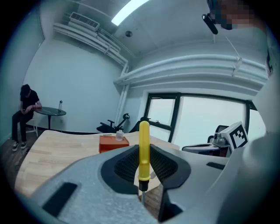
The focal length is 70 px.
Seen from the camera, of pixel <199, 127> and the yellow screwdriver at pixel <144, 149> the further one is pixel <199, 127>.
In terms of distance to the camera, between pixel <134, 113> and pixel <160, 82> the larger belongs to pixel <134, 113>.
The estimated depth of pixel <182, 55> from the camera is 1.13 meters.
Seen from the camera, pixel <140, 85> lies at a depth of 2.01 meters.
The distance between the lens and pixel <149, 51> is 1.78 meters.
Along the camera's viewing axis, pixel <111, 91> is 2.17 meters out.
